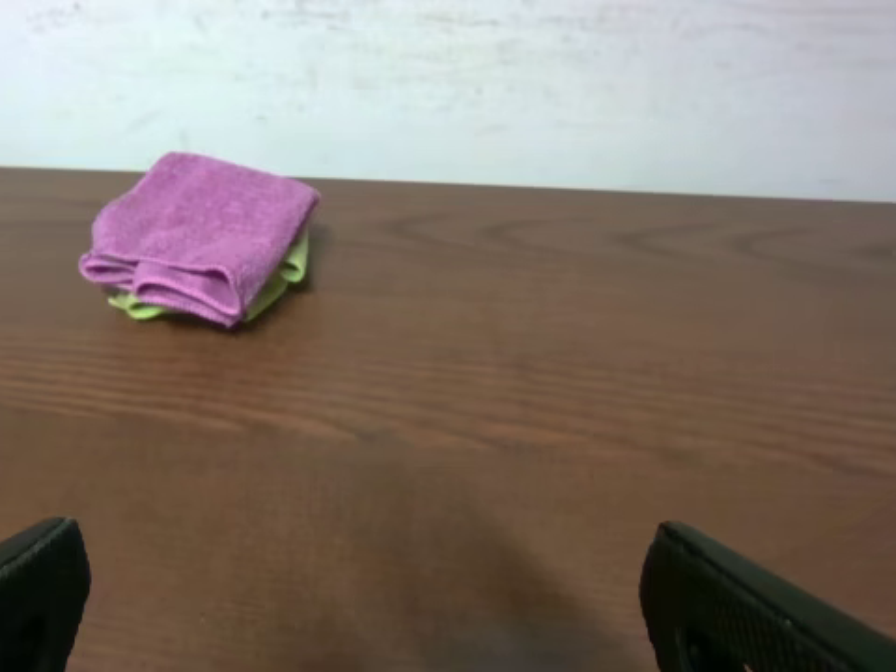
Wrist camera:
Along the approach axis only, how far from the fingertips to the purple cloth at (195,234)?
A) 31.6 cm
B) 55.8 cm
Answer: A
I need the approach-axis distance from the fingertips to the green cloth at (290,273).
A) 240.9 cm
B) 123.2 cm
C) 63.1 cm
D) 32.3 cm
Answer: D
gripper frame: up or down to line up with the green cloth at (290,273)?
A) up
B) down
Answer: B
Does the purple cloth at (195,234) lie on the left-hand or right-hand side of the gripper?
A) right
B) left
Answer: B
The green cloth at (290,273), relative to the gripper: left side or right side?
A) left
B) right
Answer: A
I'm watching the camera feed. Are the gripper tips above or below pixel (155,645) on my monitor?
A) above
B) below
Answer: A
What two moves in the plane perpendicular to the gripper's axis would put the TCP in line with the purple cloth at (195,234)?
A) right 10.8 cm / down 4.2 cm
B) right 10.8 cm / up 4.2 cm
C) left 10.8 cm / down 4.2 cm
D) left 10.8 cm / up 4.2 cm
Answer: C
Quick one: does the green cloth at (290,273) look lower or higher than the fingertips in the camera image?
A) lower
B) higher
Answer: B
